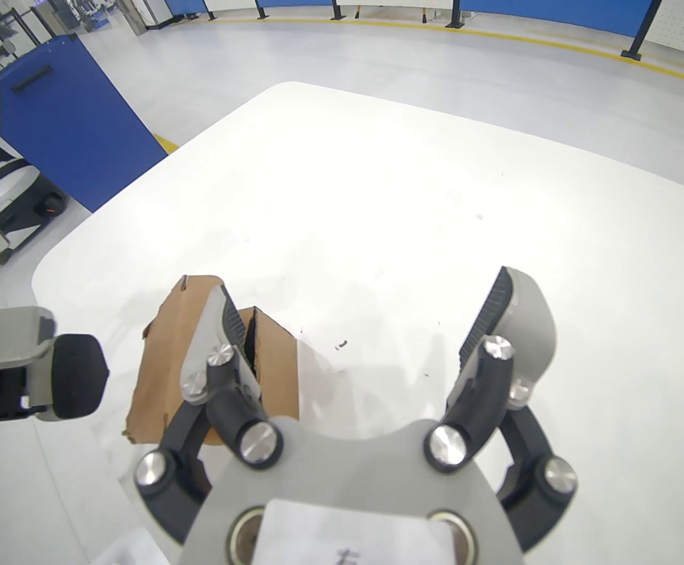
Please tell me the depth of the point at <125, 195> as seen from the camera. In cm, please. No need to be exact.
41 cm
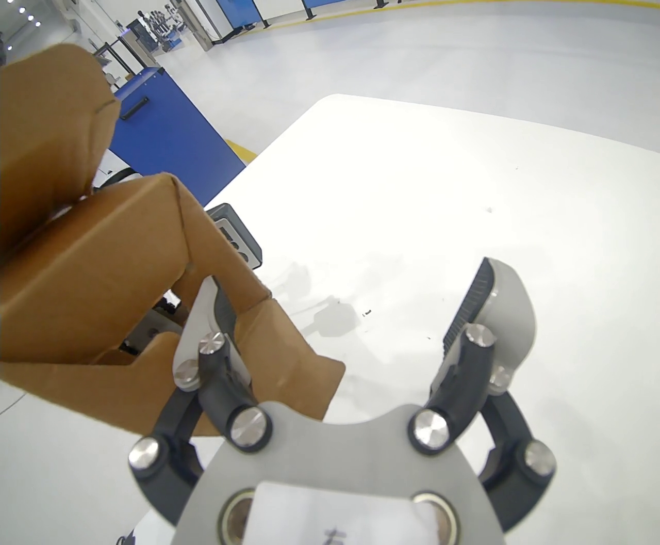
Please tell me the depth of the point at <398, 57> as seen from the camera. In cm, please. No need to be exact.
212 cm
